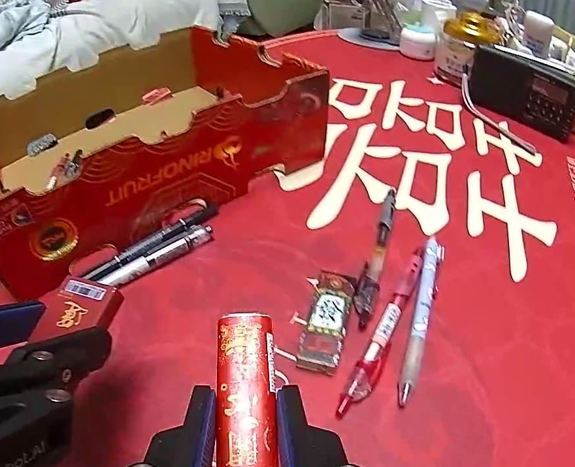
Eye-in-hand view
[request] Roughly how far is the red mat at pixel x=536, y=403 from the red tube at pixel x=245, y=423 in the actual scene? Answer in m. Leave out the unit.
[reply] 0.198
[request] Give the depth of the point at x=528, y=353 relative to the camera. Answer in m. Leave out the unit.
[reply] 0.225
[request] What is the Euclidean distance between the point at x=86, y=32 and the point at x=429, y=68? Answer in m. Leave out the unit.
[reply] 0.940
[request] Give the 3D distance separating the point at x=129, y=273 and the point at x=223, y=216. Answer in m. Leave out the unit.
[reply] 0.088
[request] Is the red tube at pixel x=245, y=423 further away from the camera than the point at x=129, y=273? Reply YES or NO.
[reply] NO
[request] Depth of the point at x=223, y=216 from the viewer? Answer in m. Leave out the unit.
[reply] 0.313
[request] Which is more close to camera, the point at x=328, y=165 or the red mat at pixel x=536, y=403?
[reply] red mat at pixel x=536, y=403
